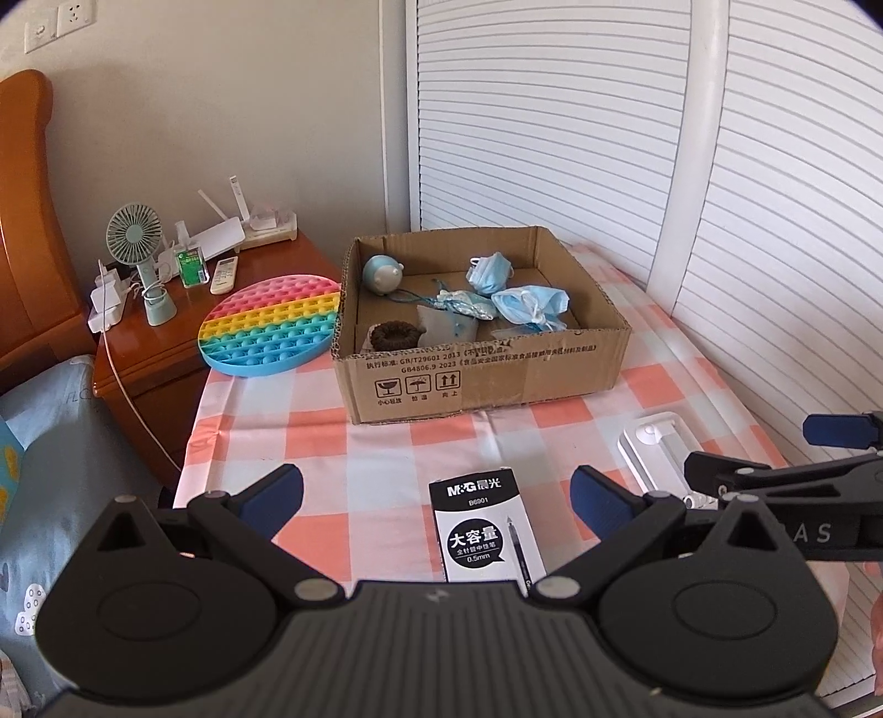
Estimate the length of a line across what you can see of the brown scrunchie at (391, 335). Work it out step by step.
Physical size ≈ 5.2 cm
Edge pixels: (370, 338), (422, 333)
Size in pixels = √((422 - 370)² + (338 - 333)²) = 52 px
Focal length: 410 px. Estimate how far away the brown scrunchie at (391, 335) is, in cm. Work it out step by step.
Distance = focal length · physical size / size in pixels = 410 · 5.2 / 52 = 41.0 cm
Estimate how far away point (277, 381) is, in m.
0.41
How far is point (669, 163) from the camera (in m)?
0.45
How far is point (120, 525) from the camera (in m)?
0.07
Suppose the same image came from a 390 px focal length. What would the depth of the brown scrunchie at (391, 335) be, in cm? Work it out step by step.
Distance = focal length · physical size / size in pixels = 390 · 5.2 / 52 = 39.0 cm
